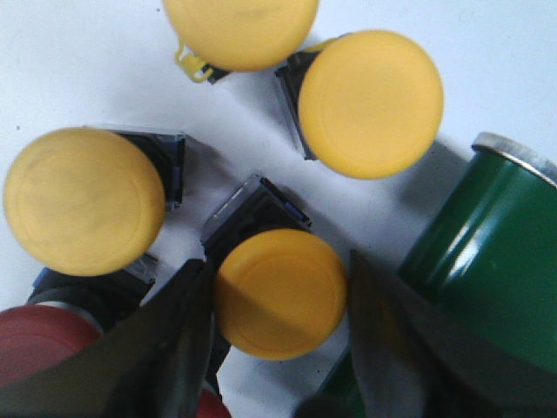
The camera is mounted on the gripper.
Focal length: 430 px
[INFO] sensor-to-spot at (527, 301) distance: 5 inches
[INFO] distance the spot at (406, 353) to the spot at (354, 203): 5 inches
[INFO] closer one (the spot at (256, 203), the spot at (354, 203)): the spot at (256, 203)
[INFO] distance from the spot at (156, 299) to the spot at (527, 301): 4 inches
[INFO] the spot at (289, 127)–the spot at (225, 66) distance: 3 inches
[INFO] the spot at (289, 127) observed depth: 7 inches
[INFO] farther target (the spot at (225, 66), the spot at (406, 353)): the spot at (225, 66)
